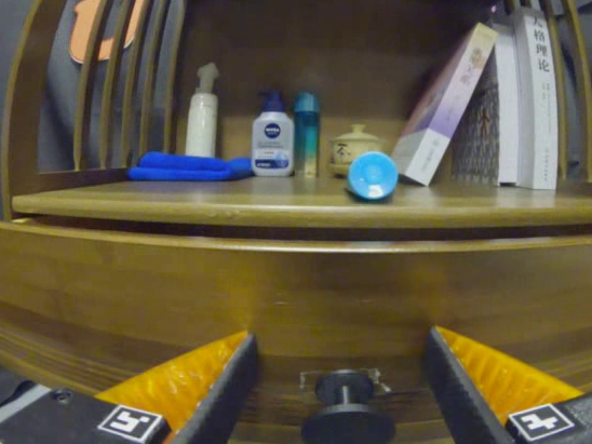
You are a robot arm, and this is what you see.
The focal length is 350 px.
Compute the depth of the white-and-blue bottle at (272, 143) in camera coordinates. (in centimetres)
47.7 cm
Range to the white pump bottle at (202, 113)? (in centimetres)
47.1 cm
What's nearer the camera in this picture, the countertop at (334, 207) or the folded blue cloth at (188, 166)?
the countertop
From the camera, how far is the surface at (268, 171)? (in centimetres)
48.6 cm
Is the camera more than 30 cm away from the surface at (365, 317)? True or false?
false
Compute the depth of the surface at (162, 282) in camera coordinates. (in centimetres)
15.1 cm
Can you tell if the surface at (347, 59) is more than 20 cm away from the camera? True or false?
true
